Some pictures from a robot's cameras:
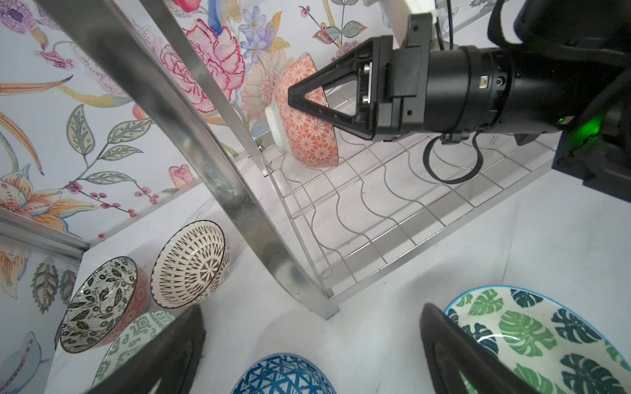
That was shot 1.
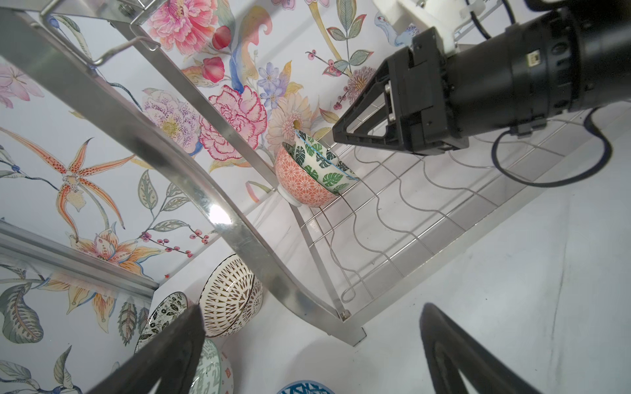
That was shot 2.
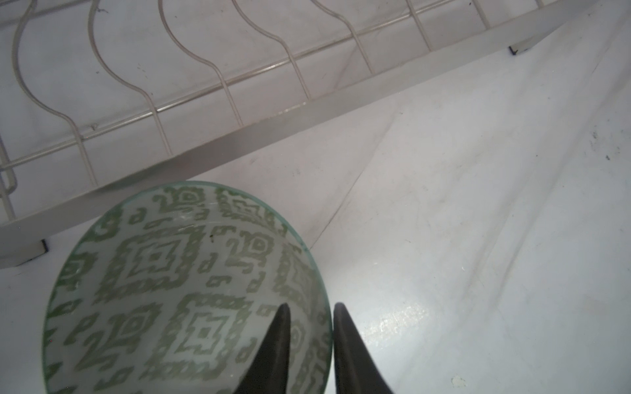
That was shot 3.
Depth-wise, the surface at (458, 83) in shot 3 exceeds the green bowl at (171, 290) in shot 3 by 47 millimetres.
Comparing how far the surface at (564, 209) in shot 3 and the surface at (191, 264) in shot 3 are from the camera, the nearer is the surface at (191, 264) in shot 3.
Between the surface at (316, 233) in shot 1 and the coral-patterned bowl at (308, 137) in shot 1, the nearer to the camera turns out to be the coral-patterned bowl at (308, 137) in shot 1.
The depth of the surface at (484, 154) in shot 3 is 167 millimetres.
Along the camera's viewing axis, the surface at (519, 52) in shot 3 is 177 millimetres out.
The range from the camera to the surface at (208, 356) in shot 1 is 285 millimetres.
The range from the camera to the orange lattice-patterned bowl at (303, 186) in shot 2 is 301 millimetres.
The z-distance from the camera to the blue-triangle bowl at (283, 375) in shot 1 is 227 millimetres.
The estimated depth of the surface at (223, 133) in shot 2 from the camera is 338 millimetres.
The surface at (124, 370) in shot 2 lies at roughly 62 millimetres from the camera.
